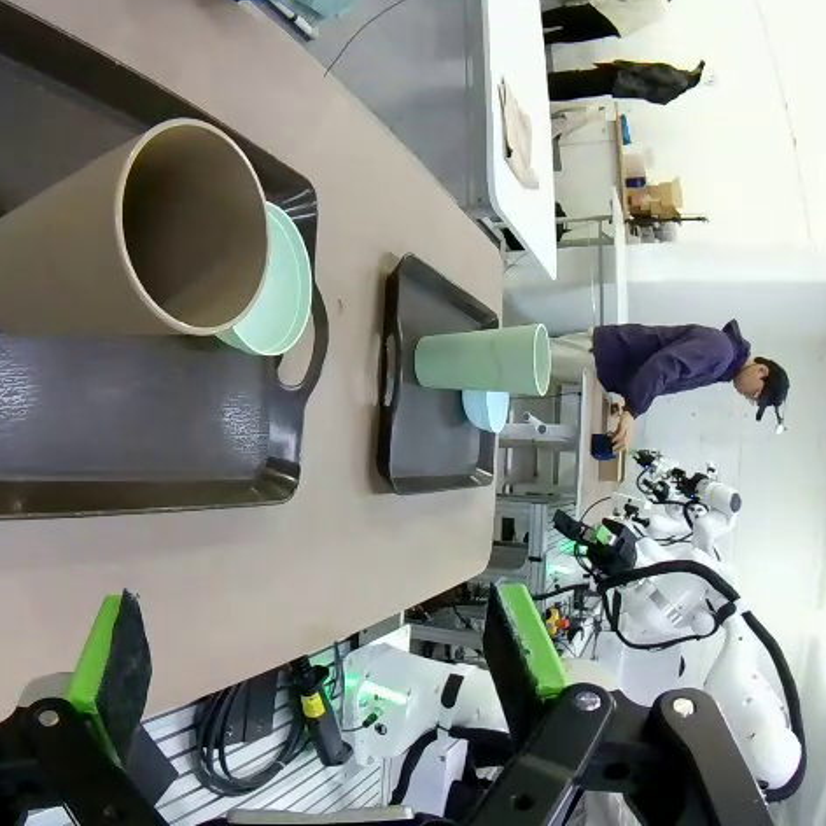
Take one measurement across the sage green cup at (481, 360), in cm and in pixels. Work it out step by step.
True size ≈ 7.0 cm
Endpoints: (481, 331), (481, 389)
Apparent size = 389 - 331 = 58 px
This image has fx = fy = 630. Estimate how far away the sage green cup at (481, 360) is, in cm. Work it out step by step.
Depth = focal length · true size / apparent size = 630 · 7.0 / 58 = 76.0 cm
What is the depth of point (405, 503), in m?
0.80
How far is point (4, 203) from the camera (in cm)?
31.1
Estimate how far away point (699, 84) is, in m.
3.89
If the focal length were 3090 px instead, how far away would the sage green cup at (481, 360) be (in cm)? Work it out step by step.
Depth = focal length · true size / apparent size = 3090 · 7.0 / 58 = 372.9 cm
